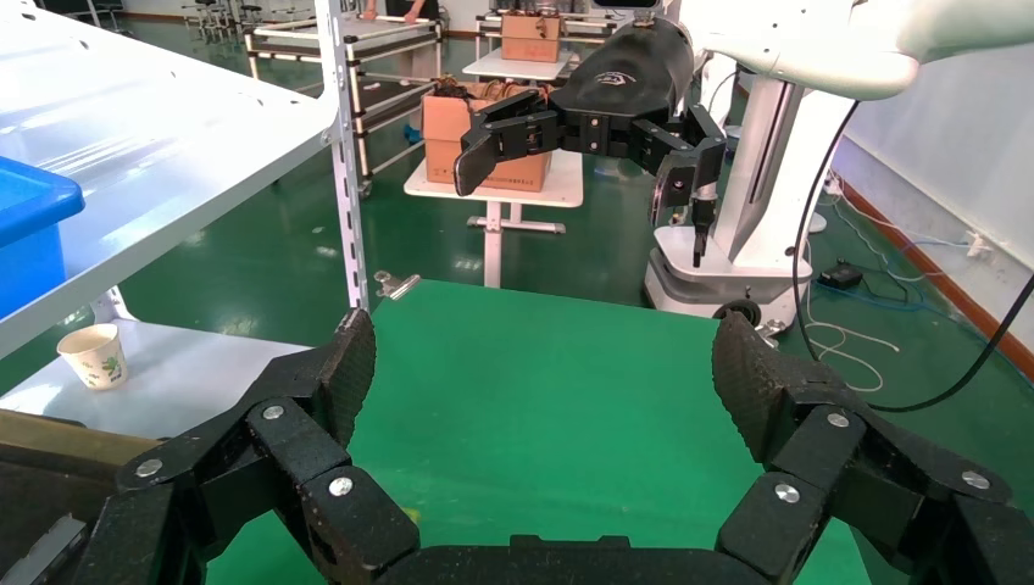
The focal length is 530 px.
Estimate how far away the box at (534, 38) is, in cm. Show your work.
Physical size ≈ 27.7 cm
Endpoints: (503, 37), (559, 40)
Size in the image = sqrt((559 - 503)^2 + (40 - 37)^2) = 56 px
Distance from the camera = focal length * physical size / size in the image = 530 * 27.7 / 56 = 262.2 cm
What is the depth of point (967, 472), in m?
0.09
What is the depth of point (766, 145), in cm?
180.3
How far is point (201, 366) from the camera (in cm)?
84.2
